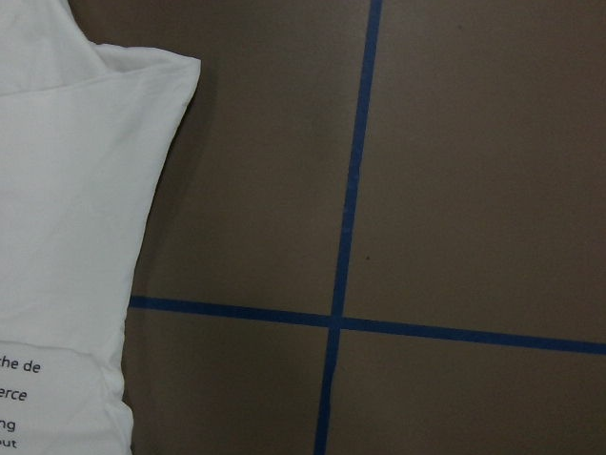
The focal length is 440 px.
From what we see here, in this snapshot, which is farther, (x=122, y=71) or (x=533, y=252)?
(x=533, y=252)

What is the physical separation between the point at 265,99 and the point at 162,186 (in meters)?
0.113

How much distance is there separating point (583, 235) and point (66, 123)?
450 millimetres

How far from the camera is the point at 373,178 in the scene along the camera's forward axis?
374 millimetres

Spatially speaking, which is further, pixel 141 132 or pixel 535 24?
pixel 535 24

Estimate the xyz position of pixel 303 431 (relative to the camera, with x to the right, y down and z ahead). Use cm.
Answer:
(0.0, 17.0, 36.8)

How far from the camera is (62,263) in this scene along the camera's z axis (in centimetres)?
36.0

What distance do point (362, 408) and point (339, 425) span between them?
0.078 feet

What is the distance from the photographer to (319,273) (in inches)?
14.60

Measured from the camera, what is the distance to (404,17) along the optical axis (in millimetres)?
378

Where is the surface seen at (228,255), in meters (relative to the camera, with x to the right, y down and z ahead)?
(-0.062, 0.023, 0.368)

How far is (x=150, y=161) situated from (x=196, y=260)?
0.089 meters

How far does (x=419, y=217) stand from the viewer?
1.232 feet

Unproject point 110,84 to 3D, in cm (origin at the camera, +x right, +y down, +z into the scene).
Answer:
(-15.6, -11.6, 35.7)

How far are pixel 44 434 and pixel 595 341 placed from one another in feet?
1.535

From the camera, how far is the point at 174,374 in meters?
0.363

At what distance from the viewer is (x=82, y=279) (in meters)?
0.360

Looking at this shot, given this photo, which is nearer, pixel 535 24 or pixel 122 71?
pixel 122 71

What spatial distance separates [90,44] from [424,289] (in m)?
0.340

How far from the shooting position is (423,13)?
0.379 meters

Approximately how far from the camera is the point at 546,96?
1.256 feet
